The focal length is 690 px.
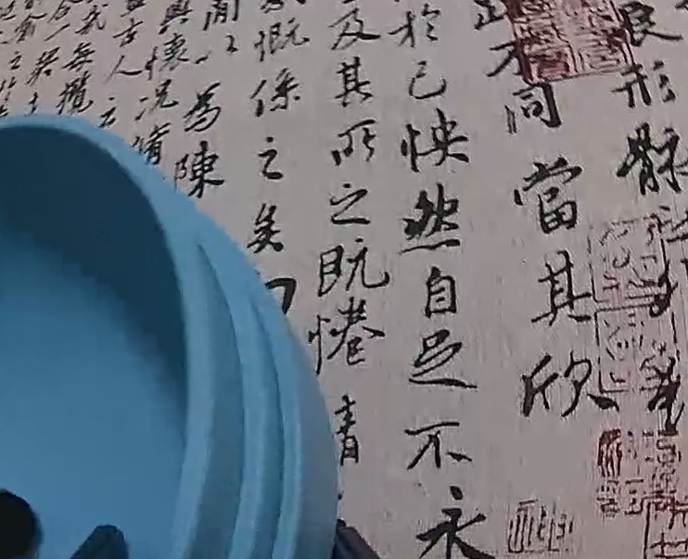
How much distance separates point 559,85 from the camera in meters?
0.21

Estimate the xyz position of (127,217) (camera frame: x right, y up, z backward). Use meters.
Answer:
(-0.043, 0.013, -0.135)

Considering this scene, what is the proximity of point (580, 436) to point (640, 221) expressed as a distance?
0.205ft

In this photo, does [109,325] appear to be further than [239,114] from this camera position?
No

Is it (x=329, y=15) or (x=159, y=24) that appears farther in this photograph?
(x=159, y=24)

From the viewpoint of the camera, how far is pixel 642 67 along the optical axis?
0.20 m

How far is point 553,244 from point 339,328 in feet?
0.22

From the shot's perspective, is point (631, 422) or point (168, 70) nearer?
point (631, 422)

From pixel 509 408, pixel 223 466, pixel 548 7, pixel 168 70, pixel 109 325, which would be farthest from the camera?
pixel 168 70

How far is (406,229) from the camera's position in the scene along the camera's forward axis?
21.1 centimetres

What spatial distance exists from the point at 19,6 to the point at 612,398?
419 mm

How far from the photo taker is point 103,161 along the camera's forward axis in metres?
0.12

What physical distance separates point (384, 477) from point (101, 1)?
0.30m

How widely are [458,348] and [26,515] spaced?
0.404 ft

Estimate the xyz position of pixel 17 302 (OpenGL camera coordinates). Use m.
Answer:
(-0.082, -0.004, -0.161)

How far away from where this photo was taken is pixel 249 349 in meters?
0.11

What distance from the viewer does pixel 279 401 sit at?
11.0cm

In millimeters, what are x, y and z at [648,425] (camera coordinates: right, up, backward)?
(79, -34, -161)

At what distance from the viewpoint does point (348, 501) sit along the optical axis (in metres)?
0.18

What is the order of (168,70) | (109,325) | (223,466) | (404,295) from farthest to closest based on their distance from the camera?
(168,70) > (404,295) > (109,325) > (223,466)

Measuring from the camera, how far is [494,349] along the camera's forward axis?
185 mm

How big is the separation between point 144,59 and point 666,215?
0.23 meters

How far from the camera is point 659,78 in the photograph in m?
0.20
